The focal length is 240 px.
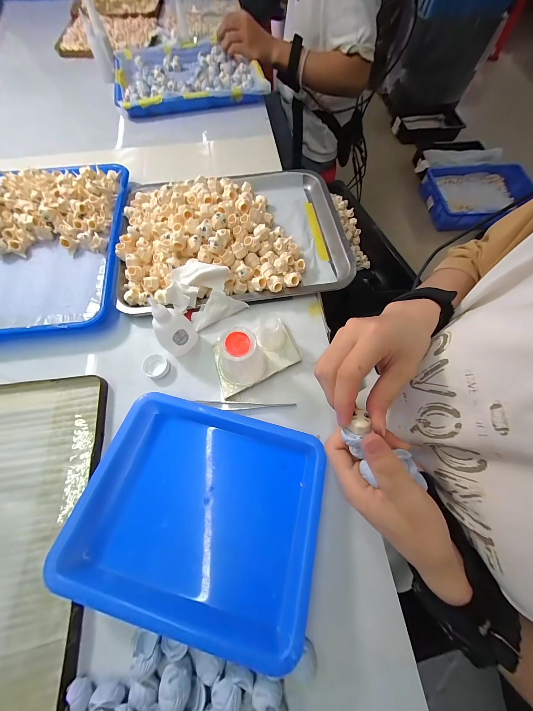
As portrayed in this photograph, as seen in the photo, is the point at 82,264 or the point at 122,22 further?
the point at 122,22

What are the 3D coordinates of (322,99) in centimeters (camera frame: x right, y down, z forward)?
(15.6, -70.8, 65.3)

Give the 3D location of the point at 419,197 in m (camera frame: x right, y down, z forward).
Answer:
(0.944, -0.970, 1.452)

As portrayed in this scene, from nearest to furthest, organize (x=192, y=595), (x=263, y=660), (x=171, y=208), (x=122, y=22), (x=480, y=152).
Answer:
1. (x=263, y=660)
2. (x=192, y=595)
3. (x=171, y=208)
4. (x=122, y=22)
5. (x=480, y=152)

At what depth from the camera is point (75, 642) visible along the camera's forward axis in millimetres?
206

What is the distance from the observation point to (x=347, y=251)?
356mm

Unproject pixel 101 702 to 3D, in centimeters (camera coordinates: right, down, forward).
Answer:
(-12.9, 27.1, 18.4)

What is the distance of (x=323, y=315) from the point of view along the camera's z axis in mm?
339

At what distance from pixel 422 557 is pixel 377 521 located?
0.033 m

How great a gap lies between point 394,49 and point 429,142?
0.706 meters

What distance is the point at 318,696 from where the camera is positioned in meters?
0.198

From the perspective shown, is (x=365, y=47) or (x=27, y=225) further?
(x=365, y=47)

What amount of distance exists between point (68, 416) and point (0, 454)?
0.075 meters

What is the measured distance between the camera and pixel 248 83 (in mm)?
527

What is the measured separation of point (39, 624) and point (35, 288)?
38.8 cm

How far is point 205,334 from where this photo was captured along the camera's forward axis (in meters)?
0.325

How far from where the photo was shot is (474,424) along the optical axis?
6.52 inches

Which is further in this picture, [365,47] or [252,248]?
[365,47]

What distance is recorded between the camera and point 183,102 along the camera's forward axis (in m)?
0.496

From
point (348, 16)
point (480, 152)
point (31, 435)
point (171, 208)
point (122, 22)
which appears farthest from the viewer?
point (480, 152)

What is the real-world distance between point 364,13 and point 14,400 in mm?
973

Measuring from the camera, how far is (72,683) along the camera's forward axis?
0.635 ft

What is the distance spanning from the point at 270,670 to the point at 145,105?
0.846 metres
